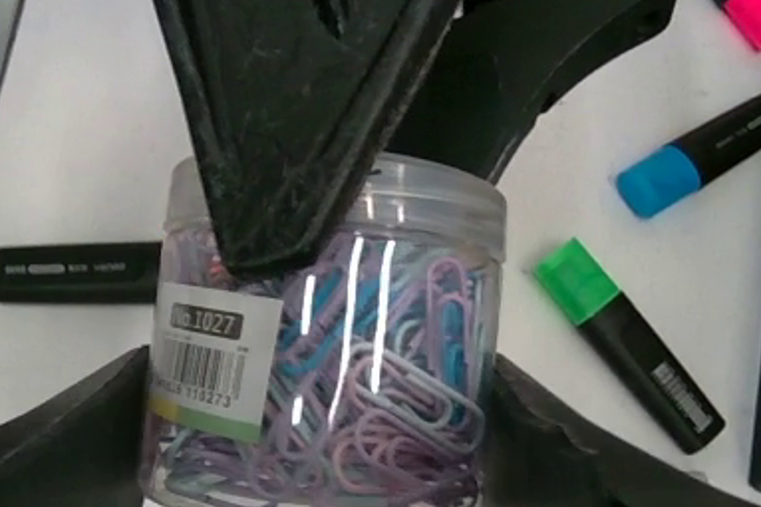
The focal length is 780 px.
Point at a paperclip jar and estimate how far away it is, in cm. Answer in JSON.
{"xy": [318, 392], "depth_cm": 11.3}
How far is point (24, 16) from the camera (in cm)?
36.6
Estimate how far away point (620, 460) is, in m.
0.09
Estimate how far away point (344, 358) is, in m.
0.11
